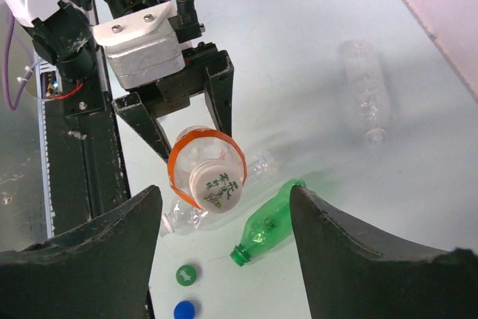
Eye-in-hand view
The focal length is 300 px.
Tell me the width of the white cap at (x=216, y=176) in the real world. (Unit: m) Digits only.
0.030
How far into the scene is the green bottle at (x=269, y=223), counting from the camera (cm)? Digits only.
44.4
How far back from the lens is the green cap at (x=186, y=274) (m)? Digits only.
0.435
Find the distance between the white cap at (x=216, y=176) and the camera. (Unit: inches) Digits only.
6.7
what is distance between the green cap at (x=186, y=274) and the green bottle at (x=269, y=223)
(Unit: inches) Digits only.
5.7
